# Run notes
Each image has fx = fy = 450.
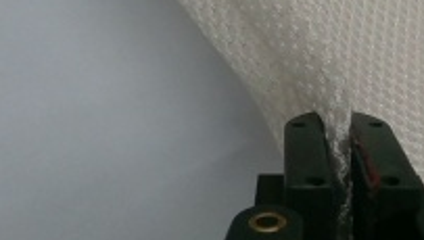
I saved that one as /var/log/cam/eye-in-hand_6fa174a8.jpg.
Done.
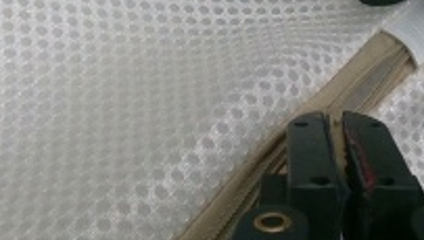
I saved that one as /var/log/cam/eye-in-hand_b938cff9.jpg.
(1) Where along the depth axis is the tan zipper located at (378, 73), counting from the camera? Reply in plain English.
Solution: That's 124 mm.
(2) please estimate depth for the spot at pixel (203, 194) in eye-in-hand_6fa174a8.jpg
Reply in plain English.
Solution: 151 mm from the camera.
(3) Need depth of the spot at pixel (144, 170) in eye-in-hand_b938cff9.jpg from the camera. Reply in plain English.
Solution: The depth is 95 mm.
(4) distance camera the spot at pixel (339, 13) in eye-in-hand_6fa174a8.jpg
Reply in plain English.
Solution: Around 170 mm.
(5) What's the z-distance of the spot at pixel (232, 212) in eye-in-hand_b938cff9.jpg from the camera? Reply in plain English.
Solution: Estimated at 95 mm.
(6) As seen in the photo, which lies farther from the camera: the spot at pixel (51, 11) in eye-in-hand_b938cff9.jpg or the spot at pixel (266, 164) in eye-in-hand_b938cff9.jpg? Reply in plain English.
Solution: That's the spot at pixel (51, 11) in eye-in-hand_b938cff9.jpg.
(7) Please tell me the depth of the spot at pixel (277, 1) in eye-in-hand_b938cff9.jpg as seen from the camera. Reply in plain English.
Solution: About 141 mm.
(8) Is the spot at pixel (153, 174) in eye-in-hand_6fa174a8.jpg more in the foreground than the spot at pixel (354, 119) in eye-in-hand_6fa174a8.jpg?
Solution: no
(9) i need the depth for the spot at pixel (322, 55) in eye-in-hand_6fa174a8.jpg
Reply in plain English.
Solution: Approximately 119 mm.
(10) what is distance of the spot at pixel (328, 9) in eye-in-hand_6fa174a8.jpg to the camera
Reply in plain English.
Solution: That's 170 mm.
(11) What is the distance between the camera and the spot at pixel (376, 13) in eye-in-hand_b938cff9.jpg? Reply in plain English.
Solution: Somewhere near 142 mm.
